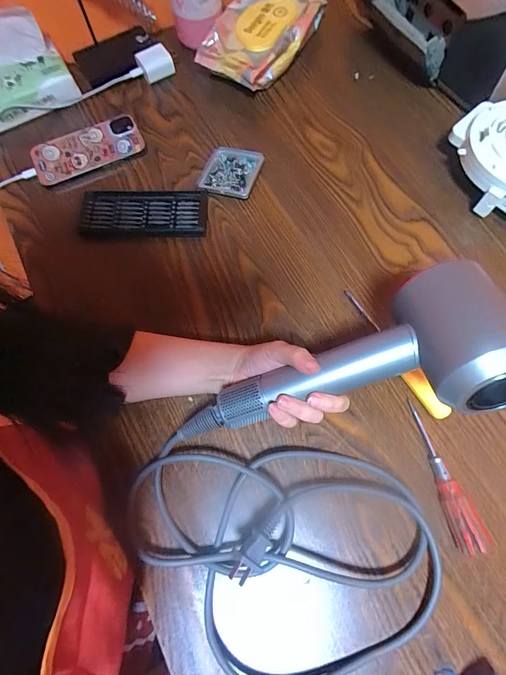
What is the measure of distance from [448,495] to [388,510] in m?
0.06

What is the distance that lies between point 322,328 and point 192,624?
0.31m

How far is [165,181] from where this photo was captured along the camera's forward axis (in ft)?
1.62

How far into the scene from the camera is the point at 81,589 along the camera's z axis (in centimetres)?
21.8

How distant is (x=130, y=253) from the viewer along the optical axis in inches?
17.61

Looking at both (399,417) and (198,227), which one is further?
(198,227)

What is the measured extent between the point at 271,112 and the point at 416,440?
501 millimetres

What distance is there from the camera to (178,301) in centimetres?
43.2

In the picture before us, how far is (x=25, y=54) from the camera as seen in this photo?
0.49 m

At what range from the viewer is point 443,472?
33.8 cm

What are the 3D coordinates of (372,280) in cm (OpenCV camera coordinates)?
(14.1, -6.7, 41.8)

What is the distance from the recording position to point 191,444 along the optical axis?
1.202ft

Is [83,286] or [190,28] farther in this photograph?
[190,28]

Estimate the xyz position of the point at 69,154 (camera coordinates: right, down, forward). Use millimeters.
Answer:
(-251, -249, 487)

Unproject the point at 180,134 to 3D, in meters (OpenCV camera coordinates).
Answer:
(-0.106, -0.298, 0.523)

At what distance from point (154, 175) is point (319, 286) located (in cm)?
28.1

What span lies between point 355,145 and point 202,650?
1.940 ft

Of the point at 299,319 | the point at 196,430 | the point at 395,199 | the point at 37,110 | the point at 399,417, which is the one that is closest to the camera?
the point at 196,430

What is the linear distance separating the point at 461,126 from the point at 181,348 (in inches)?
16.55

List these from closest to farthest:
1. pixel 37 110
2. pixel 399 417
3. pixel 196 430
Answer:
pixel 196 430
pixel 399 417
pixel 37 110

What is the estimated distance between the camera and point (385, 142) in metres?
0.54

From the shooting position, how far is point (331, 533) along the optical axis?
335 mm

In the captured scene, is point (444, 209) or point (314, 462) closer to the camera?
point (314, 462)
